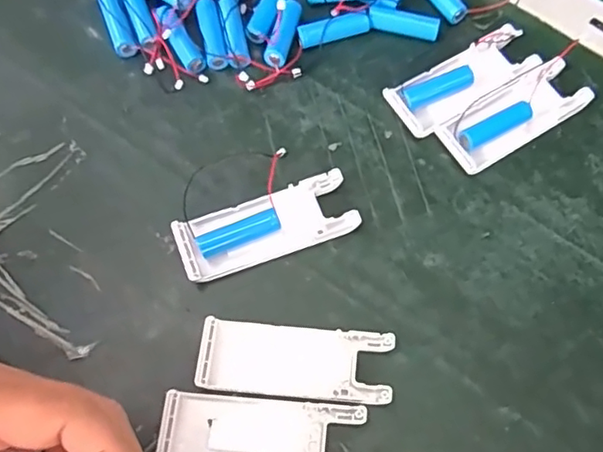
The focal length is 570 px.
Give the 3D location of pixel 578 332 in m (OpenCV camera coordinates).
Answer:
(0.165, 0.063, 0.317)

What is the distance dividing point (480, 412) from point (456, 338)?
4.5cm

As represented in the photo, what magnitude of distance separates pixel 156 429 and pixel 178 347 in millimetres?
45

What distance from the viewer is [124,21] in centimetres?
40.1

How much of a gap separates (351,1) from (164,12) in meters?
0.125

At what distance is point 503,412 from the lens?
0.301 m

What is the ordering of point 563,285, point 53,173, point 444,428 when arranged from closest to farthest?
point 444,428, point 563,285, point 53,173

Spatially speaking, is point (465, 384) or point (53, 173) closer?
point (465, 384)

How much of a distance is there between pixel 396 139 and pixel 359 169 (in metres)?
0.033

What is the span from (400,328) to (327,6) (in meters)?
0.232

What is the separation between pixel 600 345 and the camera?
314 millimetres

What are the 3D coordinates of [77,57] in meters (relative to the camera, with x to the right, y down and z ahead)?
(-0.147, -0.110, 0.406)

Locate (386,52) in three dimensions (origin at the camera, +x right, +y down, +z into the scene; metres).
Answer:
(0.060, -0.119, 0.404)

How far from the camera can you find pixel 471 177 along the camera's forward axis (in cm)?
36.2

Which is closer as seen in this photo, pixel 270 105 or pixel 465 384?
pixel 465 384

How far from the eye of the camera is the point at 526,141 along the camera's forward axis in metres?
0.370

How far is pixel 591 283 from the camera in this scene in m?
0.330

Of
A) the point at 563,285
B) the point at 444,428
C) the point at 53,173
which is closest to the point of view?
the point at 444,428

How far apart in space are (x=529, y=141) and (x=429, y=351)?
0.524 ft

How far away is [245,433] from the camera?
0.299 m

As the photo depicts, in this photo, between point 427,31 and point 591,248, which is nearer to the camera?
point 591,248

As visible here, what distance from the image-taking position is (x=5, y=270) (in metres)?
0.345

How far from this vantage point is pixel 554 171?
361 millimetres
